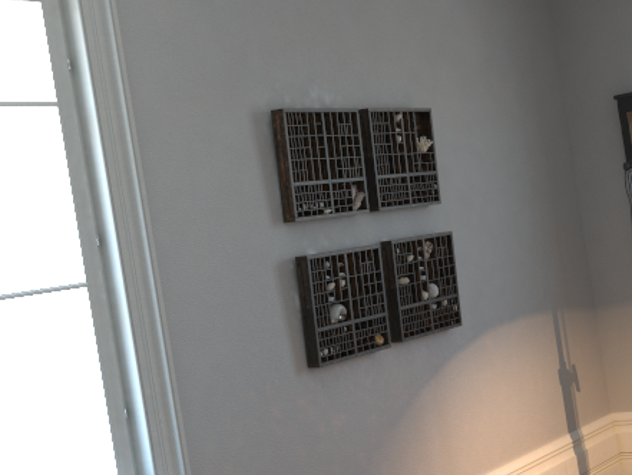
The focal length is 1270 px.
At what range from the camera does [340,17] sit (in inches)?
203

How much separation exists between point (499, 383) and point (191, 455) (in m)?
2.01

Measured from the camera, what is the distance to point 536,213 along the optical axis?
247 inches

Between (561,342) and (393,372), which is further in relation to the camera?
(561,342)

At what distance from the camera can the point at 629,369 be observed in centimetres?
656

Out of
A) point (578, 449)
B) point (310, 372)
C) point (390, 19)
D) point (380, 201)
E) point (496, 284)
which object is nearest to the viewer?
point (310, 372)

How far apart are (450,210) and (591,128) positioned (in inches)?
52.9

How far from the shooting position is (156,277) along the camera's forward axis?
13.6 ft

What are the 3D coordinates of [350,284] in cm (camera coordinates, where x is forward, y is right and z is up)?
(492, 13, -18)

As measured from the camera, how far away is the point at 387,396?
509 centimetres

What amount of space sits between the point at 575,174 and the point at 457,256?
133 cm

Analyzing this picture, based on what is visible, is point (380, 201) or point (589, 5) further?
point (589, 5)

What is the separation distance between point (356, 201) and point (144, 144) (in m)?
1.07

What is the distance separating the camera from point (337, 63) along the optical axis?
201 inches

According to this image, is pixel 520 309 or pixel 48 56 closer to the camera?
pixel 48 56

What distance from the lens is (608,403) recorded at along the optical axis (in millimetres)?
6638

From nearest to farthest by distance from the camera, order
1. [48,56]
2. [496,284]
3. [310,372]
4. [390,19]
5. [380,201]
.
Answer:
[48,56] → [310,372] → [380,201] → [390,19] → [496,284]

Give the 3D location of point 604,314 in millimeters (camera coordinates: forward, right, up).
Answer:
(6626, 1526, -410)

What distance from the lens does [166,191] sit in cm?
428

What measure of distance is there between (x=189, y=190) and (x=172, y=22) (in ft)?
1.88

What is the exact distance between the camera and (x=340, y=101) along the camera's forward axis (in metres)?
5.10

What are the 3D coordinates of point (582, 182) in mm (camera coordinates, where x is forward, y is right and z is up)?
(6639, 1410, 291)

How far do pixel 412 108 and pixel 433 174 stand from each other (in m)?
0.30
